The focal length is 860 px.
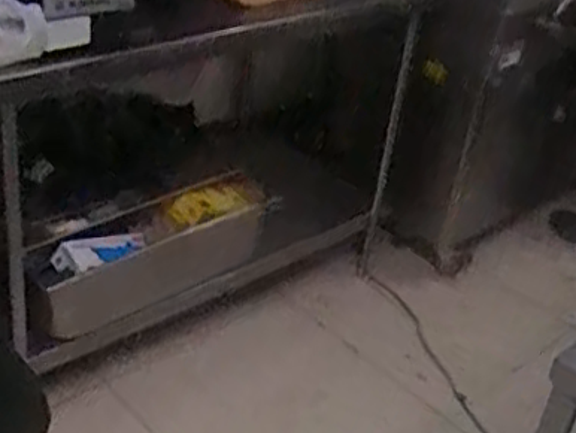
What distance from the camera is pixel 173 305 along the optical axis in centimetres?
191.8

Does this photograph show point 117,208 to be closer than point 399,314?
Yes

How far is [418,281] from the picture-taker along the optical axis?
6.965ft

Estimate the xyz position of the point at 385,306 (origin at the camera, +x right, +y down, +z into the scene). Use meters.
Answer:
(0.244, 0.226, 2.149)

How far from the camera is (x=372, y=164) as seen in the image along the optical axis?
6.726ft

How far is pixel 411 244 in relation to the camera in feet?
6.90

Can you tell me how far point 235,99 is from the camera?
2248 mm

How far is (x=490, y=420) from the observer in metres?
1.90

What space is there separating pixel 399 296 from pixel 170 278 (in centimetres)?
59.9

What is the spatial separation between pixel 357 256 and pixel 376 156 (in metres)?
0.32

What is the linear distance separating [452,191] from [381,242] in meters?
0.35

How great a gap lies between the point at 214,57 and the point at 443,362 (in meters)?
0.94

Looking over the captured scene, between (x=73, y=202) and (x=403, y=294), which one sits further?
(x=403, y=294)

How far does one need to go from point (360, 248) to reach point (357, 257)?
2.5 cm

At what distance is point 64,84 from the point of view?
1913mm

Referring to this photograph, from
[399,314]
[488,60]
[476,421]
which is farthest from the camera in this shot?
[399,314]

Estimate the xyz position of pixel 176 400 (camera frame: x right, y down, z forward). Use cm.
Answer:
(-26.7, 44.3, 208.4)

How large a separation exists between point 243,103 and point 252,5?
0.47 meters

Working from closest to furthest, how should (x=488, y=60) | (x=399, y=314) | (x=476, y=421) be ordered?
(x=488, y=60)
(x=476, y=421)
(x=399, y=314)

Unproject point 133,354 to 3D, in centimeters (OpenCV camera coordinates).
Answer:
(-35.5, 31.7, 199.8)

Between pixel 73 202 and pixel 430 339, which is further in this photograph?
pixel 430 339

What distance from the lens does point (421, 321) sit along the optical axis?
6.856 feet

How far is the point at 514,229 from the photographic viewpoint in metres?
2.23
